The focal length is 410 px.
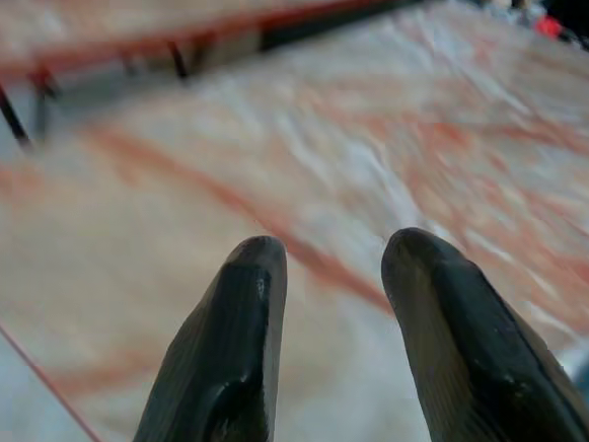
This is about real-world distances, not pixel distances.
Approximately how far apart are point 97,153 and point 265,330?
25.9 centimetres

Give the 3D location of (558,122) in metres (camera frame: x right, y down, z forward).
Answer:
(0.301, -0.113, 0.458)

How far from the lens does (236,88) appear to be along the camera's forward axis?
0.375 meters

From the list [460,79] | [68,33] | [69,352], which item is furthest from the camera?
[460,79]

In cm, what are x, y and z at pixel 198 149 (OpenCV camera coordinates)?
(-7.0, -5.2, 30.2)

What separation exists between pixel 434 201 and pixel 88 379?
248 millimetres

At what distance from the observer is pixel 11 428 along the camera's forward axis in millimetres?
161

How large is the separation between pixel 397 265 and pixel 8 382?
0.556ft

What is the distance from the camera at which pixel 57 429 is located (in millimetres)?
163

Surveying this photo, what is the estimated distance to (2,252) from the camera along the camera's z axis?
21.4 cm

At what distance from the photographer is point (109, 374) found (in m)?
0.180

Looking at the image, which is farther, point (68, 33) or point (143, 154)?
point (68, 33)

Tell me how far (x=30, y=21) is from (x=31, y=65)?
82 millimetres

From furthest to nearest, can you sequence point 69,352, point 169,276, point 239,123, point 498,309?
point 239,123, point 169,276, point 69,352, point 498,309

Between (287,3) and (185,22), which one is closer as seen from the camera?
(185,22)

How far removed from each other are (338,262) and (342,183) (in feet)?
0.249

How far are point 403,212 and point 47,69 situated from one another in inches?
12.78

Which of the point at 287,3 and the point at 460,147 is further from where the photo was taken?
the point at 287,3

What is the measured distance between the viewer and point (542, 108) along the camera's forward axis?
0.478 meters

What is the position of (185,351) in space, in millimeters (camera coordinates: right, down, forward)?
(-17, 20, 64)

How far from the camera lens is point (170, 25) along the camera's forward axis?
450 mm

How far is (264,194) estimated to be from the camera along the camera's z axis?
11.03 inches

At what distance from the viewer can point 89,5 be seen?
0.450 meters
